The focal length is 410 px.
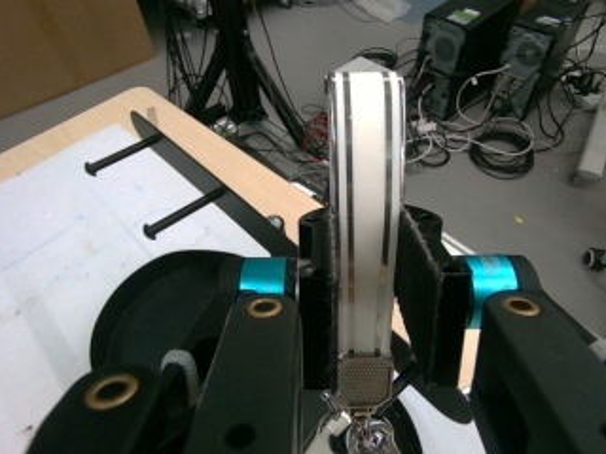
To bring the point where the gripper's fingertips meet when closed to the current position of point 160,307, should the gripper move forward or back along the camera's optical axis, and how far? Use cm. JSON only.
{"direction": "forward", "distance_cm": 27.2}

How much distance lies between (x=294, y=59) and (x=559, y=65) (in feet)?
3.561

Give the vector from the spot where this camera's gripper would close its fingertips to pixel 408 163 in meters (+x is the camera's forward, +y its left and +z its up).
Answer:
(1.270, -0.342, 0.222)

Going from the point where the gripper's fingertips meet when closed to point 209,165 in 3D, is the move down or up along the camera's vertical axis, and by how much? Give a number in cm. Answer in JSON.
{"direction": "up", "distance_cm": 8.5}

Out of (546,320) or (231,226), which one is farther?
(231,226)

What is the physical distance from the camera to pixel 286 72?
5.975 feet

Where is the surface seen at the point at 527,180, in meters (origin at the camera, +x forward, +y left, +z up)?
(1.291, -0.725, 0.150)

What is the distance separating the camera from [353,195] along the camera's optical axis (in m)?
0.093

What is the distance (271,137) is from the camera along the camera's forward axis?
1.499 meters

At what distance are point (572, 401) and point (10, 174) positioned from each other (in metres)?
0.643

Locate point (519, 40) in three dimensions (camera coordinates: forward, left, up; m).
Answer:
(1.296, -0.705, 0.608)

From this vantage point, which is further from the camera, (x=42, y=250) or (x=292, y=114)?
(x=292, y=114)

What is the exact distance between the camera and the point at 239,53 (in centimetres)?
134.2

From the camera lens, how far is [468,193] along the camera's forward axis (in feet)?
4.200

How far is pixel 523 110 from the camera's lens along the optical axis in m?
1.414

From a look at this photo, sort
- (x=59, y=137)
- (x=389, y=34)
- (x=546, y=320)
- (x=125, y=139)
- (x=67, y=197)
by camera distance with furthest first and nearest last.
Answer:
(x=389, y=34) > (x=59, y=137) > (x=125, y=139) > (x=67, y=197) > (x=546, y=320)

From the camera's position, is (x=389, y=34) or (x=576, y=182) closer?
(x=576, y=182)

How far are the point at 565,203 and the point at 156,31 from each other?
1952 millimetres

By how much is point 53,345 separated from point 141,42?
181.5 centimetres

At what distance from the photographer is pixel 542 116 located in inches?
58.05

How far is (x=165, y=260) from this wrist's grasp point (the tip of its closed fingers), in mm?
310

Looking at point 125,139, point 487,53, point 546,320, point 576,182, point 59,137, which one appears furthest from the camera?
point 487,53

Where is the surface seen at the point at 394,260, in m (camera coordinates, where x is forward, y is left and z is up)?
(0.095, -0.021, -0.008)

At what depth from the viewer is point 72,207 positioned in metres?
0.476

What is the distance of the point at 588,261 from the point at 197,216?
1.088 m

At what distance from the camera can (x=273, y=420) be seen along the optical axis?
47 millimetres

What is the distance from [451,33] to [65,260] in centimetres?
129.2
